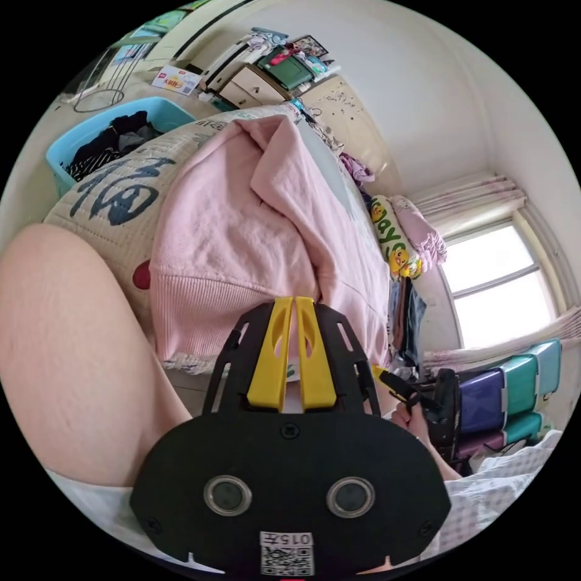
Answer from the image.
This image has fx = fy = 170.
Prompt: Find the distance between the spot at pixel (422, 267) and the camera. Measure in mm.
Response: Its depth is about 1374 millimeters.

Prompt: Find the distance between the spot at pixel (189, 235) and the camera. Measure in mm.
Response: Its depth is about 116 millimeters.

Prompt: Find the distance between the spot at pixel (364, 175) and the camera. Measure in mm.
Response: Its depth is about 1647 millimeters.

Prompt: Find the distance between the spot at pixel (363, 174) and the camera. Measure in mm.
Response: Its depth is about 1643 millimeters.

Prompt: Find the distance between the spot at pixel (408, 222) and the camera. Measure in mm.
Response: Its depth is about 1297 millimeters.

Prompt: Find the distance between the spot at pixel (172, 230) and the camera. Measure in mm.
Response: Its depth is about 104 millimeters.

